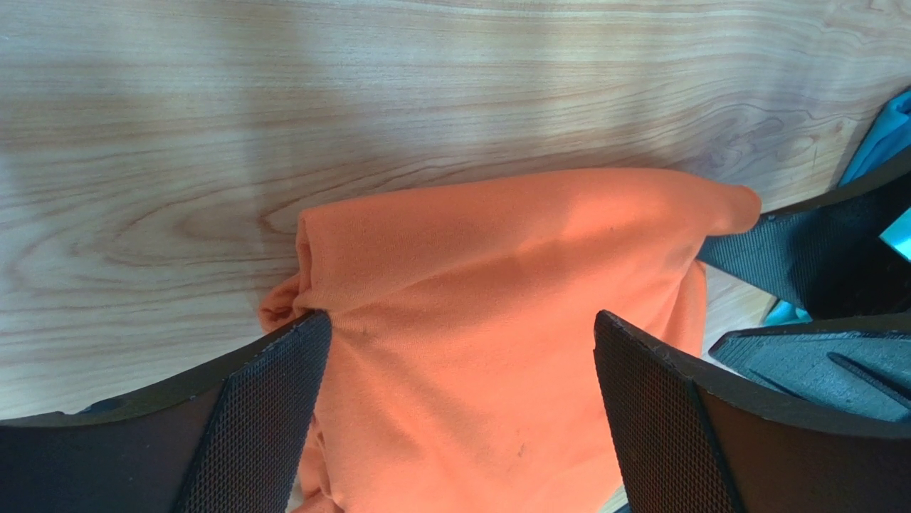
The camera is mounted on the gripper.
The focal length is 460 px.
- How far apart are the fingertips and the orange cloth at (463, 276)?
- approx. 16 millimeters
